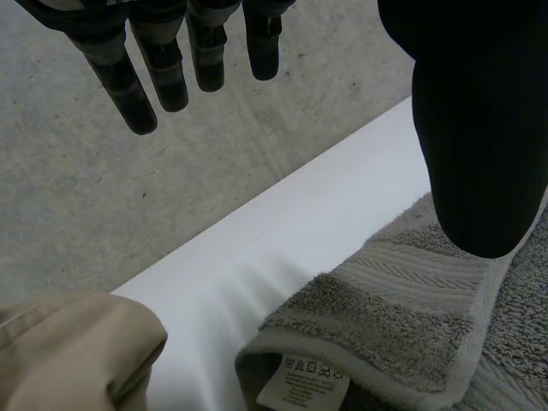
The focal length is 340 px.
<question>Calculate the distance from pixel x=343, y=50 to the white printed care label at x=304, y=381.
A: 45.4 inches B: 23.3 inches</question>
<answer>B</answer>
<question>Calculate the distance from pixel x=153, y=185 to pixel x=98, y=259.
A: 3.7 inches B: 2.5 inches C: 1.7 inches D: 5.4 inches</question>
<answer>D</answer>
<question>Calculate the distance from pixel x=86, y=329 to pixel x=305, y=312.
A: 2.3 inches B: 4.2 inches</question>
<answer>B</answer>
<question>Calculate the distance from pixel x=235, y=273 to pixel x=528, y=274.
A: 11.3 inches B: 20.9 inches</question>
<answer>A</answer>
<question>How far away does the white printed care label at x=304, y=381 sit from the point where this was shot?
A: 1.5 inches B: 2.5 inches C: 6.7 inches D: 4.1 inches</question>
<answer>C</answer>
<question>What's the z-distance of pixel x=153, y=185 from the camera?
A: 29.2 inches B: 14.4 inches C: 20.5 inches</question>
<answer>C</answer>
